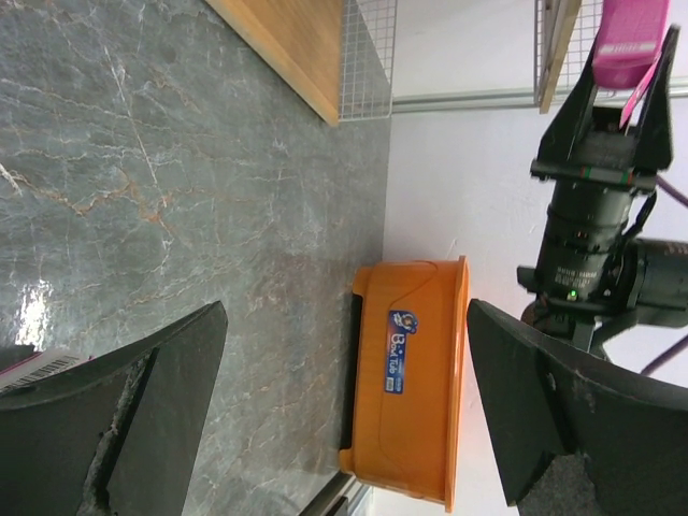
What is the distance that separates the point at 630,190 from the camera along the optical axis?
0.286 meters

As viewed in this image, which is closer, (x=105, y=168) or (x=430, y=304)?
(x=105, y=168)

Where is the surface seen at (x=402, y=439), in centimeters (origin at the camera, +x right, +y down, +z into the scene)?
(7.5, 25.5, 59.7)

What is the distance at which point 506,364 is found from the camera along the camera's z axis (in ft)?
0.367

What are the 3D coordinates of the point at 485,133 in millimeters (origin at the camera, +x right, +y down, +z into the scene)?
(278, -259, 865)

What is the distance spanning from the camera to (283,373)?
438 millimetres

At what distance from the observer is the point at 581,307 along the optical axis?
1.157 ft

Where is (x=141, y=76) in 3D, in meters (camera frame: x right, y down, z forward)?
(-0.122, -0.107, 0.243)

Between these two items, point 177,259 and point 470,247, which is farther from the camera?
point 470,247

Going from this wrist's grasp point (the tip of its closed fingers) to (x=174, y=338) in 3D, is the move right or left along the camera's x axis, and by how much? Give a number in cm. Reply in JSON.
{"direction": "left", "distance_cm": 4.3}

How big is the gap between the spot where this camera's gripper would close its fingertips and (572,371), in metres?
0.080

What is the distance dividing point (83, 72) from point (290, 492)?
0.446 m

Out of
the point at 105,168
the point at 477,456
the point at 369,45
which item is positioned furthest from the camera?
the point at 477,456

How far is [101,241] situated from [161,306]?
6.2cm

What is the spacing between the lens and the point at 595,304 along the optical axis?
0.351 m

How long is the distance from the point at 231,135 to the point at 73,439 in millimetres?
298

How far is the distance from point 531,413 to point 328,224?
464 mm

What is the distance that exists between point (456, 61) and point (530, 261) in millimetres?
401

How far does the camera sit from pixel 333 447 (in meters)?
0.604

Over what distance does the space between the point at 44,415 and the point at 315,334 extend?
1.527 feet

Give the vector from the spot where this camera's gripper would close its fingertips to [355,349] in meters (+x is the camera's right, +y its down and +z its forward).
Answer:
(0.010, 0.130, 0.545)

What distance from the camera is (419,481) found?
0.584m

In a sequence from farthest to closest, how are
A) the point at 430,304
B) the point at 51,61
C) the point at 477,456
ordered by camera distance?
the point at 477,456
the point at 430,304
the point at 51,61

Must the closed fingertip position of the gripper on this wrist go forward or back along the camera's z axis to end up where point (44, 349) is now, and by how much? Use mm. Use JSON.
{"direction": "forward", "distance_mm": 47}

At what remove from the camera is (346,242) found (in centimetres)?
62.8

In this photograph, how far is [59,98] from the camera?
0.649ft
